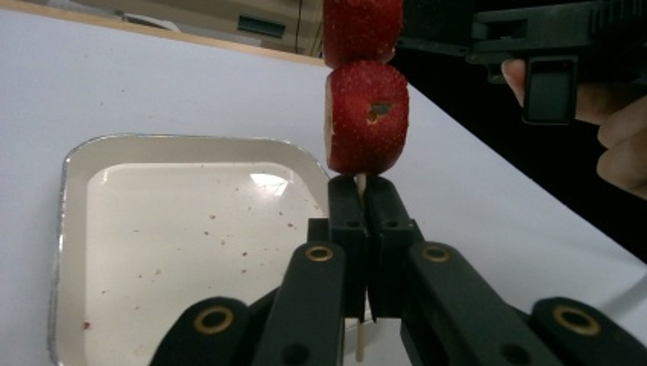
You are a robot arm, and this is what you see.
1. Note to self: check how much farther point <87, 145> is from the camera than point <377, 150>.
Depth-wise, point <87, 145> exceeds point <377, 150> by 9.3 cm.
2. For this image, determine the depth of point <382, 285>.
The range from the camera to point <382, 285> is 7.6 cm.
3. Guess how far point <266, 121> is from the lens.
The picture puts point <266, 121> at a depth of 30.8 cm.
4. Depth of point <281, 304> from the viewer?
The depth of point <281, 304> is 5.6 cm.
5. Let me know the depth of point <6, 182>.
The z-distance from the camera to point <6, 182> is 16.7 cm.
